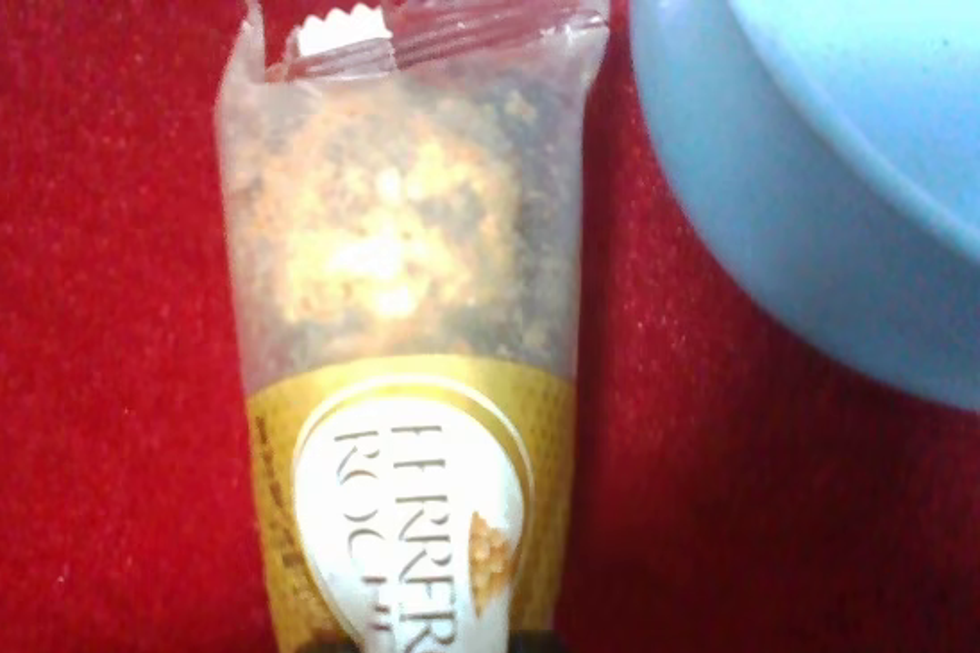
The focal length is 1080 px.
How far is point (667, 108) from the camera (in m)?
0.14
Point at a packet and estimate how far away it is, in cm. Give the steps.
Location: (401, 156)
Opposite edges: (243, 376), (573, 403)
Size in pixels = sqrt((573 - 243)**2 + (403 - 376)**2) = 331 px
Real size ~ 3.6 cm
Distance = focal length * real size / size in pixels = 1080 * 3.6 / 331 = 11.7 cm
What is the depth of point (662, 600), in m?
0.14
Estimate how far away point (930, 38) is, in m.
0.16
